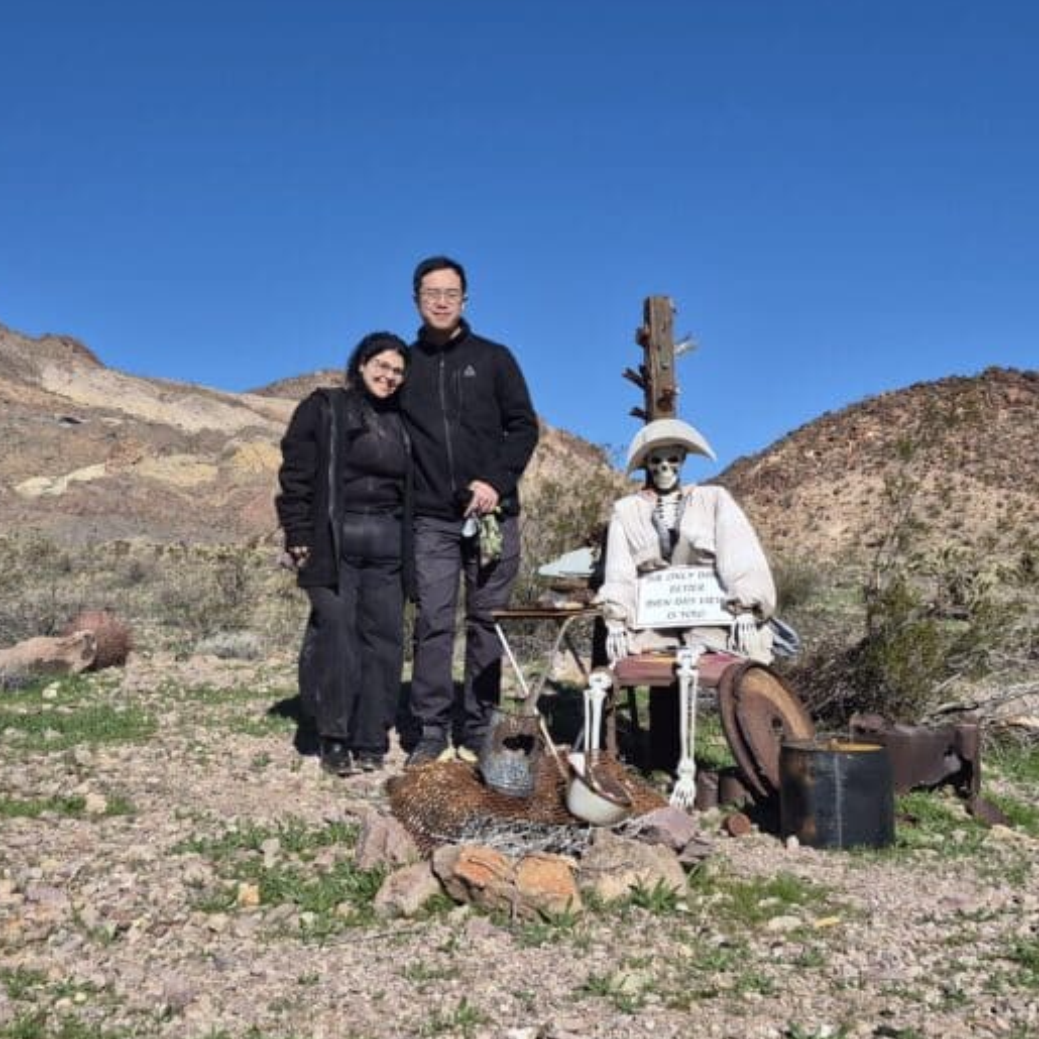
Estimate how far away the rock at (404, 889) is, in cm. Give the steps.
Opposite edges: (376, 892), (442, 892)
Physical size: about 14.3 cm
Apparent size = 442 - 376 = 66 px
Focal length: about 1370 px
Depth = focal length * physical size / apparent size = 1370 * 14.3 / 66 = 296.8 cm
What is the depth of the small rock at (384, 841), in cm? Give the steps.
Opposite edges: (355, 856), (422, 856)
Physical size: about 16.4 cm
Apparent size = 422 - 355 = 67 px
Depth = focal length * physical size / apparent size = 1370 * 16.4 / 67 = 335.3 cm
